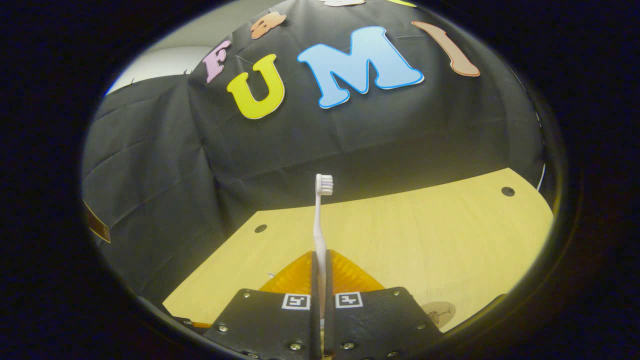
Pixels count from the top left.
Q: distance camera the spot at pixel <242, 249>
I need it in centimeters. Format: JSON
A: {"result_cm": 39.3}
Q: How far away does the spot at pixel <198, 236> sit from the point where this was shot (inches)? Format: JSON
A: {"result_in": 24.4}
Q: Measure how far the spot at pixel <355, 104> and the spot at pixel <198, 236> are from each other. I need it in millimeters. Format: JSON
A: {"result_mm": 969}
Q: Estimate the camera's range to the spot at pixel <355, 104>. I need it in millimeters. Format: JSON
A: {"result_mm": 420}
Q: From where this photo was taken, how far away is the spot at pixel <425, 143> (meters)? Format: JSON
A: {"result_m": 0.382}
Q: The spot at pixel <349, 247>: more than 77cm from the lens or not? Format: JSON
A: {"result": false}
